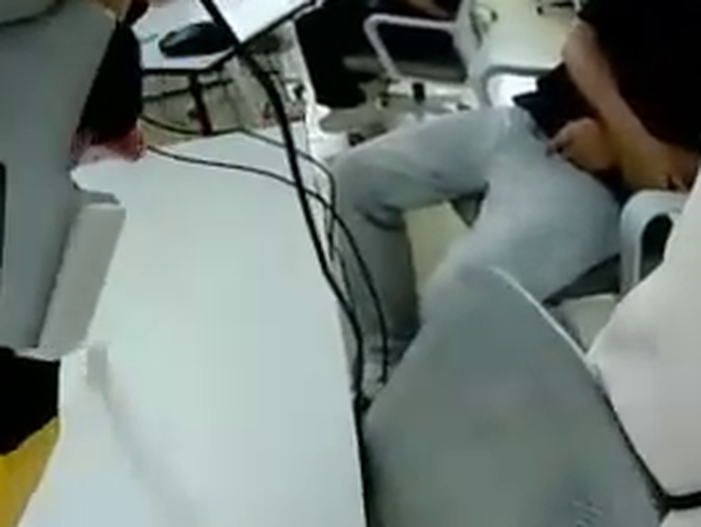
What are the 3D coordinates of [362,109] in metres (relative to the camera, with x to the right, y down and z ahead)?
(0.067, -0.610, 2.163)

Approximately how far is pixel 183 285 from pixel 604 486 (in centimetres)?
43.4

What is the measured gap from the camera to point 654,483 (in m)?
0.205

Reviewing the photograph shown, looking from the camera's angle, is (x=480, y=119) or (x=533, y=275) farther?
(x=480, y=119)

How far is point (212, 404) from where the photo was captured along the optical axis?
0.428 m

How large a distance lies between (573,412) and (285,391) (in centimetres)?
24.7

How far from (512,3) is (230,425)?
163.37 inches

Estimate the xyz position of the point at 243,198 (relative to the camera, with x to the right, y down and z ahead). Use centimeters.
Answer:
(-12.3, -7.8, 65.0)

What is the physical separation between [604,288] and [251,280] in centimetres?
69.7

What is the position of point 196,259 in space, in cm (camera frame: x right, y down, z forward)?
(-16.0, -0.6, 56.9)

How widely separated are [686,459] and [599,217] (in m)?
0.771

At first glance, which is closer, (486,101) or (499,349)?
(499,349)

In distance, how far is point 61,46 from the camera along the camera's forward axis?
0.078m

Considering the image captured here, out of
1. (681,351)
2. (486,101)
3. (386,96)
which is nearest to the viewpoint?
(681,351)

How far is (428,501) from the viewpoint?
12.44 inches

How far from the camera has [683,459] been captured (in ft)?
0.589

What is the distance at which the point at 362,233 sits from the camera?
1.149m

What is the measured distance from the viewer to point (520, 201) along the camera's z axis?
89.3 cm

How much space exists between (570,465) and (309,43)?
202.7 centimetres

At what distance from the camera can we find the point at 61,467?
15.03 inches

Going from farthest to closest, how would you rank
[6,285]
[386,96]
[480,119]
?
[386,96] → [480,119] → [6,285]

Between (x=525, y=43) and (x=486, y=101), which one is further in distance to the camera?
(x=525, y=43)

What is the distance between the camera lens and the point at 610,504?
0.219 meters
